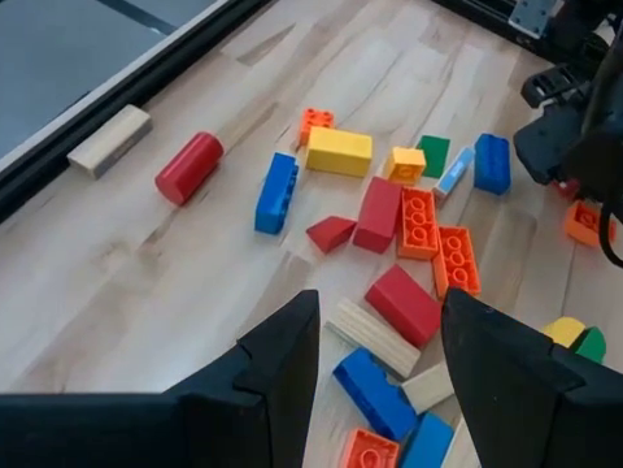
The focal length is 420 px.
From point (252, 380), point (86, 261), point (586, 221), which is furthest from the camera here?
point (586, 221)

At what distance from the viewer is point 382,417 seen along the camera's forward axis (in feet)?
0.925

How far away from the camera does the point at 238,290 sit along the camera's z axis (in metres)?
0.343

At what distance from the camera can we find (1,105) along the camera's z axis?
1.461 metres

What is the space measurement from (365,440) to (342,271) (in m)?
0.137

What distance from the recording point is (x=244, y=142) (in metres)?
0.419

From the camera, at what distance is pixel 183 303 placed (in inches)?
13.04

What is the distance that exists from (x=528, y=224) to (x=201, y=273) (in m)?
0.332

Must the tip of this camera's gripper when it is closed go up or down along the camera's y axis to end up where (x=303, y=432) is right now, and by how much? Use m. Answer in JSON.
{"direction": "down", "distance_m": 0.020}

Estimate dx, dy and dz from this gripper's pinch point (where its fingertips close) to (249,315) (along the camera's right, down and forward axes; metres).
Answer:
(-0.066, 0.044, 0.227)

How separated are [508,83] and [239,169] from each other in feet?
1.260

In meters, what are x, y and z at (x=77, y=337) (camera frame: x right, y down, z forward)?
(-0.166, 0.073, 0.307)

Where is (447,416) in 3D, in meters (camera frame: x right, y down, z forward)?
(0.106, 0.142, 0.317)

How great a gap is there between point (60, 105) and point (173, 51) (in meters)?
1.303

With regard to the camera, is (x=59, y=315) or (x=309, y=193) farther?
(x=309, y=193)

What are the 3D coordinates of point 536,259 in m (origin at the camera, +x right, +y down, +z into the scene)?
(0.227, 0.025, 0.407)

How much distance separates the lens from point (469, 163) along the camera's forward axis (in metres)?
0.433

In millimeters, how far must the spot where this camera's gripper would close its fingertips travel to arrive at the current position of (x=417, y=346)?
241

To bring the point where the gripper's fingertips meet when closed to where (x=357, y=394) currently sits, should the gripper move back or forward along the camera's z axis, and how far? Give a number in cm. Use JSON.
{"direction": "forward", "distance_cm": 18.8}

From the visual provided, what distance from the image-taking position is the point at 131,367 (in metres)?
0.303

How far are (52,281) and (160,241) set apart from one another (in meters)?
0.080

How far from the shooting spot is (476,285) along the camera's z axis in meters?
0.355

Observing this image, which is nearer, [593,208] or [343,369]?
[343,369]

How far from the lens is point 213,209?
1.233 feet

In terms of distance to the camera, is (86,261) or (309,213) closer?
(86,261)

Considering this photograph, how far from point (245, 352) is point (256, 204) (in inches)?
12.62

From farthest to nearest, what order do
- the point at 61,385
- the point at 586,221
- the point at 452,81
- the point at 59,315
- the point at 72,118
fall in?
the point at 452,81 > the point at 586,221 > the point at 72,118 > the point at 59,315 > the point at 61,385
